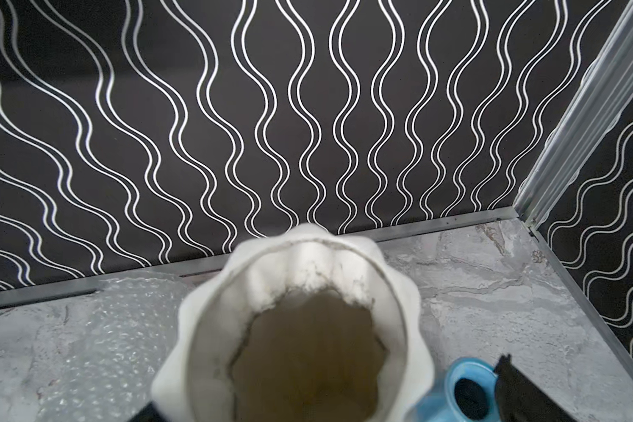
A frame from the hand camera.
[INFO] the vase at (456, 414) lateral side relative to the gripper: right
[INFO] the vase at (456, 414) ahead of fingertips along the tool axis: 3.7 cm
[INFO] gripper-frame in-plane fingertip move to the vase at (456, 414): 5.4 cm to the right / 7.5 cm down
